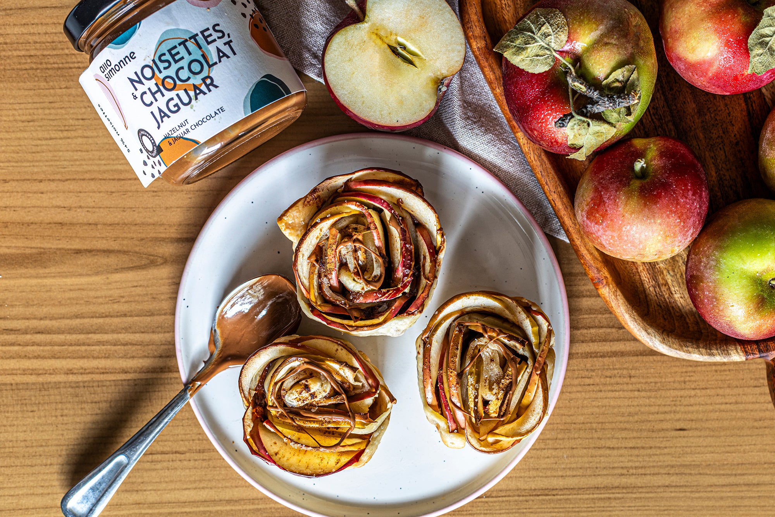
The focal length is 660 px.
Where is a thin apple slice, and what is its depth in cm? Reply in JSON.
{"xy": [300, 455], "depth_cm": 34.0}
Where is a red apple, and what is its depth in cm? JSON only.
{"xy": [642, 199], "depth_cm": 31.9}
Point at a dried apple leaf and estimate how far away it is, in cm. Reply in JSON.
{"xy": [534, 40], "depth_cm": 30.6}
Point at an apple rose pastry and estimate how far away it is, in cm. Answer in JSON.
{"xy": [364, 251], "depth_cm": 33.9}
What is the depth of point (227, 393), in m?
0.376
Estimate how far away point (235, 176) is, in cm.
37.9
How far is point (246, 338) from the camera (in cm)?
36.7
